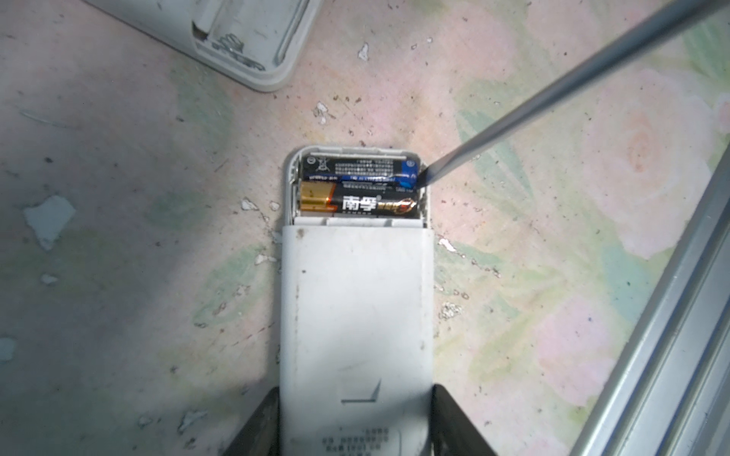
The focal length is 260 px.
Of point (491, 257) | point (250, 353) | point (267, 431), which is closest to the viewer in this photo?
point (267, 431)

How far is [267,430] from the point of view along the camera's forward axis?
0.243 feet

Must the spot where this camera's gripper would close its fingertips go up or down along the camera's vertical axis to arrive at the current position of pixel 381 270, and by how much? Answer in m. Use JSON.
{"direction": "up", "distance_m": 0.044}

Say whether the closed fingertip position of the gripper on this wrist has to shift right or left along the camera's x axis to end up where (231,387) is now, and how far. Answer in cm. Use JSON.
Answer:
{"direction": "left", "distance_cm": 4.5}

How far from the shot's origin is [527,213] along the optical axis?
0.122 m

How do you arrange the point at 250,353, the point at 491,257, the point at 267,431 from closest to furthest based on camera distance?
the point at 267,431
the point at 250,353
the point at 491,257

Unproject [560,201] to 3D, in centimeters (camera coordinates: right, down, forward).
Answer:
(10.1, -2.2, 12.5)

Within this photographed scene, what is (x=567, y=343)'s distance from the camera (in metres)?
0.125

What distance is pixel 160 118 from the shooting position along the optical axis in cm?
9.2

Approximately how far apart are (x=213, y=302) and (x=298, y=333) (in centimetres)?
3.7

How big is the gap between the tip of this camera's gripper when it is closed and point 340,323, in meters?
0.030

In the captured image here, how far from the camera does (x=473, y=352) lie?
0.115 metres

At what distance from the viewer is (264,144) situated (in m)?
0.099

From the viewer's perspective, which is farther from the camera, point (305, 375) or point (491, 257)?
point (491, 257)

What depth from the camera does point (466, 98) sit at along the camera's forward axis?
117mm

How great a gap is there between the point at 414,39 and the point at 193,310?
0.138m

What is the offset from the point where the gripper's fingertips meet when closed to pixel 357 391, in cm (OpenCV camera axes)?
(0.2, -0.8, -1.2)

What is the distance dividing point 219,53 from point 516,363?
16.9 centimetres

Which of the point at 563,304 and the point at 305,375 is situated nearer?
the point at 305,375

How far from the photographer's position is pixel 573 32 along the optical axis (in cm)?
12.9

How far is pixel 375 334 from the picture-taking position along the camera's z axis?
0.084 m

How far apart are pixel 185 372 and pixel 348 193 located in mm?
84

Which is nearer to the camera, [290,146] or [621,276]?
[290,146]

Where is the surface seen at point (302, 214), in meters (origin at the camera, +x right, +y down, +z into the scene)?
(-0.019, -0.011, 0.092)

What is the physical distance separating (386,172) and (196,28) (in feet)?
0.250

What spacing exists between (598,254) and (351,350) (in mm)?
136

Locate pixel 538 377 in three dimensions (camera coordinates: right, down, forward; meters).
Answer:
(0.087, 0.057, 0.121)
